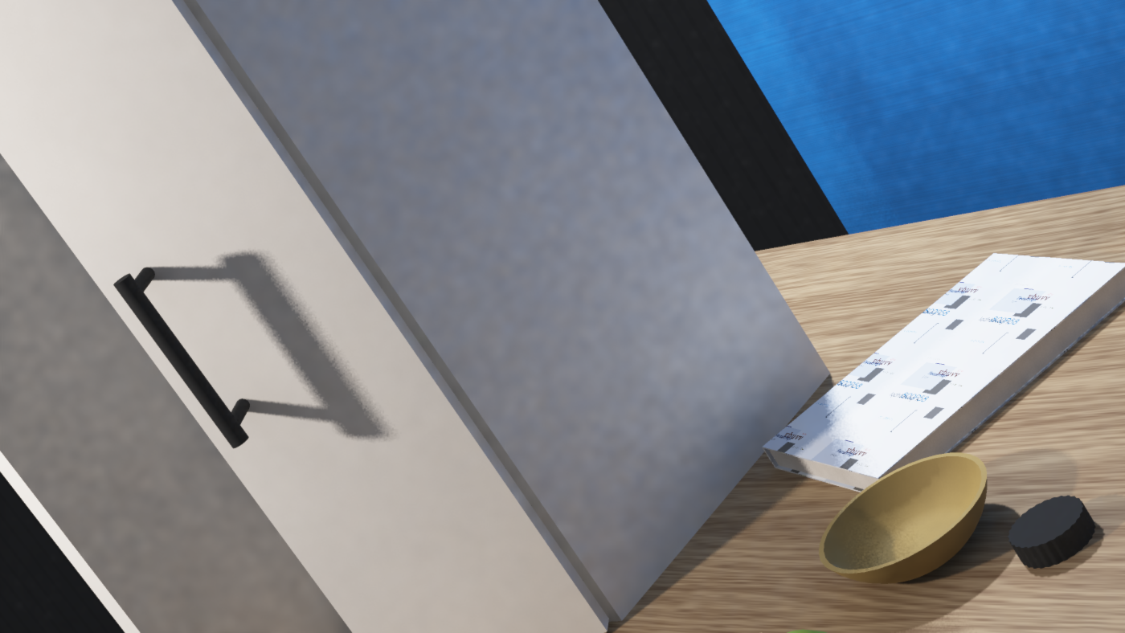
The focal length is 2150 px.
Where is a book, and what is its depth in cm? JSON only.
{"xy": [949, 369], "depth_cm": 124.5}
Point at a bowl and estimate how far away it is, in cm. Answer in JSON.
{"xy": [907, 520], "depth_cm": 113.9}
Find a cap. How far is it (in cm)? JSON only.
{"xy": [1052, 532], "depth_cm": 103.0}
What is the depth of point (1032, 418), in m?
1.171
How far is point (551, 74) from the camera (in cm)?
127.3
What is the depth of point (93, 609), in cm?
472.7
